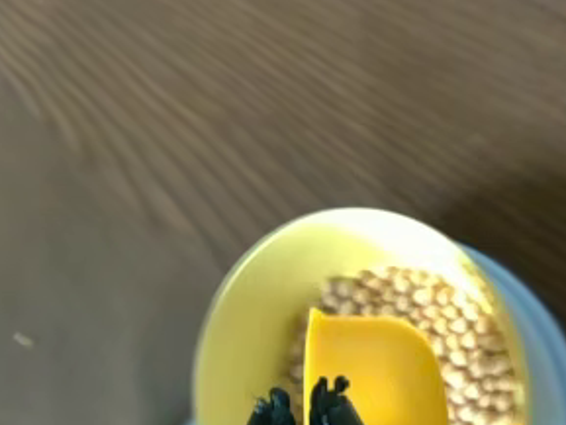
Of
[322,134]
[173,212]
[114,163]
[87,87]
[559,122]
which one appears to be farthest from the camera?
[87,87]

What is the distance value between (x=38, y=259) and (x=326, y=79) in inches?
9.52

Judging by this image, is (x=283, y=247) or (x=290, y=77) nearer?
(x=283, y=247)

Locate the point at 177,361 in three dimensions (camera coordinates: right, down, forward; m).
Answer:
(-0.059, 0.083, 0.354)

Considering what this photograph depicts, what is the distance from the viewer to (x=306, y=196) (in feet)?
1.080

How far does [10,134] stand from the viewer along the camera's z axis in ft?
1.609

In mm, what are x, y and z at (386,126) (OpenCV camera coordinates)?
(51, -42, 312)

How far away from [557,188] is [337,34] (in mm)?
143

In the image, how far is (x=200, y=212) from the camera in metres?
0.367

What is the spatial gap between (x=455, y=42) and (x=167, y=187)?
0.607 ft

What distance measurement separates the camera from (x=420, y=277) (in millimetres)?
237

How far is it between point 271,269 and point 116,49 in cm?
26.4

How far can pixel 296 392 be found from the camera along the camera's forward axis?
0.260m

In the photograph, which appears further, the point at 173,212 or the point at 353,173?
the point at 173,212

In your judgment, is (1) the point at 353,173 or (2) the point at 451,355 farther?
(1) the point at 353,173

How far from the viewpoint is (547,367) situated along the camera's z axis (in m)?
0.217

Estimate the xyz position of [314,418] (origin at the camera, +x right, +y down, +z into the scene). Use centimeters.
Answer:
(0.4, 2.9, 8.8)

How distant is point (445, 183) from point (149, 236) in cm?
18.4

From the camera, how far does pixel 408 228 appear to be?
8.26 inches

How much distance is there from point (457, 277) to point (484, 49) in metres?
0.125

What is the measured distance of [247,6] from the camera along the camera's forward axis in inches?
14.96

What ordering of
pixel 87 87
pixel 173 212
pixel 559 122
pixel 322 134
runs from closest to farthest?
pixel 559 122
pixel 322 134
pixel 173 212
pixel 87 87

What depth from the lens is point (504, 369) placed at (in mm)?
215
